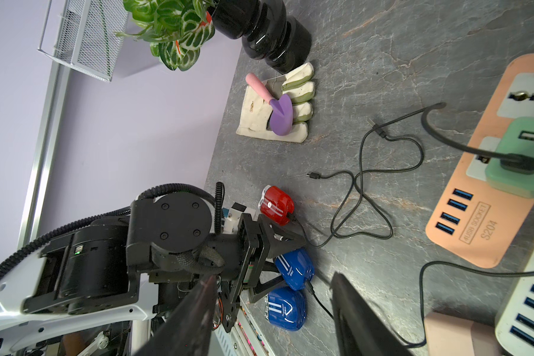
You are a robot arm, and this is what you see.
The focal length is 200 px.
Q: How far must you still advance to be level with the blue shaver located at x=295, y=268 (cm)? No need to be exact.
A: 14 centimetres
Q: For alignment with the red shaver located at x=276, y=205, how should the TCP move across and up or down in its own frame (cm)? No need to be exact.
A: Right: 1 centimetre, down: 11 centimetres
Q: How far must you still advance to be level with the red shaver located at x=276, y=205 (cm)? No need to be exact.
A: 22 centimetres
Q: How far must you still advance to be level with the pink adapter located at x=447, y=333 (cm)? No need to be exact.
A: 3 centimetres
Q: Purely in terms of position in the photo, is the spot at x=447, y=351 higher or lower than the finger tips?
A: Lower
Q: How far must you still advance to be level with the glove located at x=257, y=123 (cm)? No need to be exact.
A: 41 centimetres
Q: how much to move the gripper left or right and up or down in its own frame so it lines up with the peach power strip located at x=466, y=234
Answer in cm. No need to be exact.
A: Right: 16 centimetres, down: 3 centimetres
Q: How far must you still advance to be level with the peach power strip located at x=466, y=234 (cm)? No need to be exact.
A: 7 centimetres
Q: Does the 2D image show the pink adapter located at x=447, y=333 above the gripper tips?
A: No
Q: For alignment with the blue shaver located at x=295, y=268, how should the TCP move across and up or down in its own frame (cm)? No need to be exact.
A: Right: 3 centimetres, down: 15 centimetres
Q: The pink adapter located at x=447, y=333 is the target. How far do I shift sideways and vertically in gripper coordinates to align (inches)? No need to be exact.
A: Right: 6 inches, down: 4 inches
